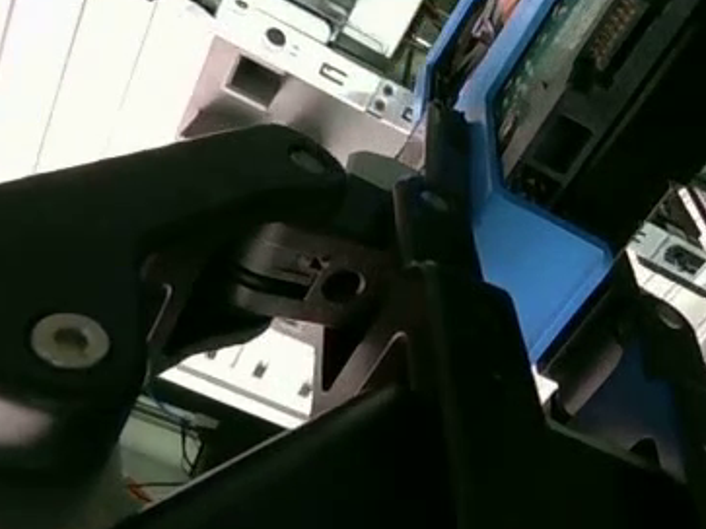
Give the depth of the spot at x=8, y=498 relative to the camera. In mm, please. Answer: The depth of the spot at x=8, y=498 is 71 mm.
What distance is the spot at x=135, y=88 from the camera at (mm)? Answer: The camera is separated from the spot at x=135, y=88 by 514 mm.
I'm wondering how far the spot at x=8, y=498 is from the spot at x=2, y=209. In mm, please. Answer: Straight-line distance, the spot at x=2, y=209 to the spot at x=8, y=498: 29 mm.
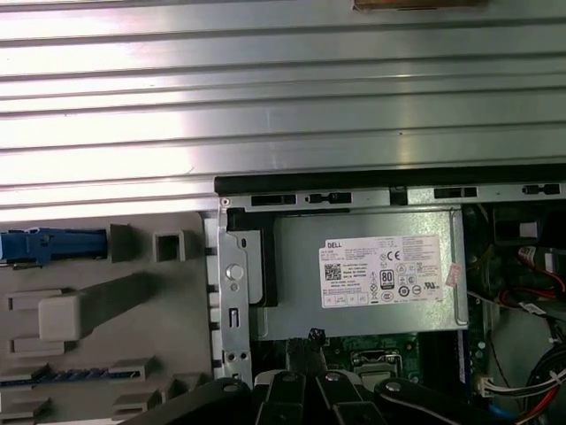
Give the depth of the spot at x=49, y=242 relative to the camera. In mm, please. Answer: The depth of the spot at x=49, y=242 is 251 mm.
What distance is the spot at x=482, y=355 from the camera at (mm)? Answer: The camera is separated from the spot at x=482, y=355 by 350 mm.
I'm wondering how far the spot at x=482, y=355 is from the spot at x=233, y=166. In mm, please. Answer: Straight-line distance, the spot at x=233, y=166 to the spot at x=482, y=355: 322 mm.
